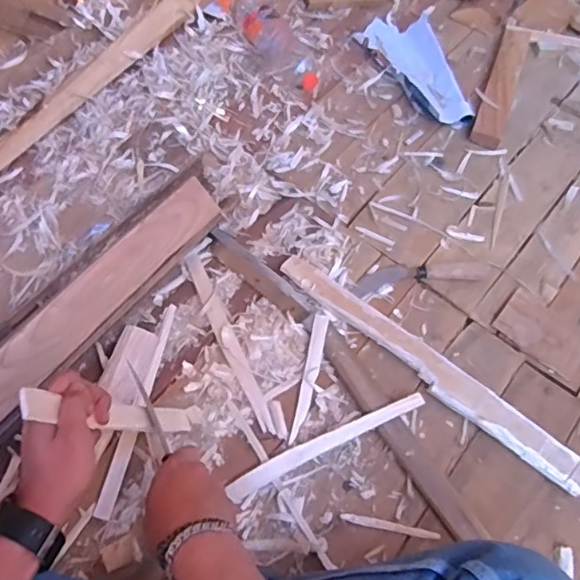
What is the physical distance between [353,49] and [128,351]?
65.9 centimetres

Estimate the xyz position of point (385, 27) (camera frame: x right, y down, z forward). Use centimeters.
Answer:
(17.2, -47.4, 101.8)

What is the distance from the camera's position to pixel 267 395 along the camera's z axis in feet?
2.316

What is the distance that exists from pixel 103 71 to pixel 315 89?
13.03 inches

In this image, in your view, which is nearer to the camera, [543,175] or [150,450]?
[150,450]

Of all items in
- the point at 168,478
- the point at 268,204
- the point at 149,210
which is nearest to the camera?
the point at 168,478

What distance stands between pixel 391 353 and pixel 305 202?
0.838ft

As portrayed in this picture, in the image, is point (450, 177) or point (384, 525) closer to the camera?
point (384, 525)

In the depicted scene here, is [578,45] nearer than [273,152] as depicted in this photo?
No

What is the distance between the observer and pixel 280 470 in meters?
0.662

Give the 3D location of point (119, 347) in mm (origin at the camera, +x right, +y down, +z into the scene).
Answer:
(-201, 67, 693)

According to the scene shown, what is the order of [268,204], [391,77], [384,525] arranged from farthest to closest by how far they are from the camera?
[391,77] → [268,204] → [384,525]

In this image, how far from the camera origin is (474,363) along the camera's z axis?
74.7 cm

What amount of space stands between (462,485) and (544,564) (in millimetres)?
234

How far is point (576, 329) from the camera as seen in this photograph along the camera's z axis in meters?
0.768

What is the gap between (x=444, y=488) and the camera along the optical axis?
2.162ft

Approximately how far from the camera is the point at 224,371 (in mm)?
708

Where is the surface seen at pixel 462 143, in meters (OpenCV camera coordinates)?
(0.278, -0.236, 0.912)

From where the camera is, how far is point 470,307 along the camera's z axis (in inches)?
30.69

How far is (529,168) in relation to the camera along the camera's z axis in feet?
2.966

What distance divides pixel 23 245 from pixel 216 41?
1.579 ft

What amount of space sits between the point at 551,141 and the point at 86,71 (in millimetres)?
744

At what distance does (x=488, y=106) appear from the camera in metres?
0.914
